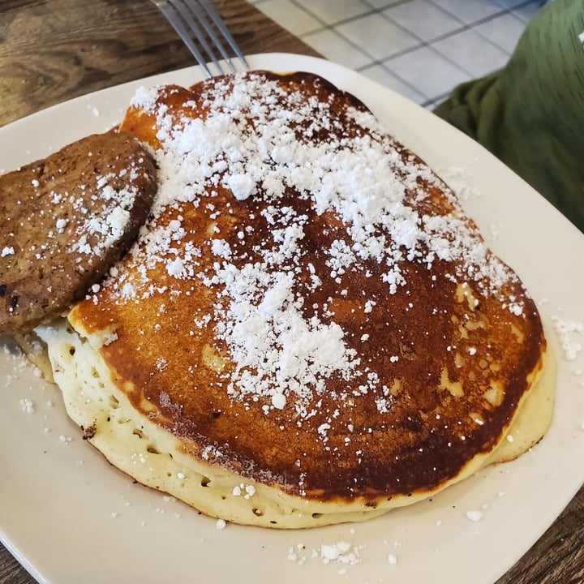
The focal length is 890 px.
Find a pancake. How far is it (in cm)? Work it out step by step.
Location: (298, 315)
Edges: (123, 128), (513, 457)
Apparent span = √((513 - 123)² + (457 - 128)²) = 510 px
Actual span ≈ 16.0 cm
Distance from the camera = focal length · actual span / apparent span = 890 · 16.0 / 510 = 27.9 cm
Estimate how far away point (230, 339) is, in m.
0.271
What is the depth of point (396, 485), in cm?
26.6
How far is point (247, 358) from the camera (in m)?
0.269
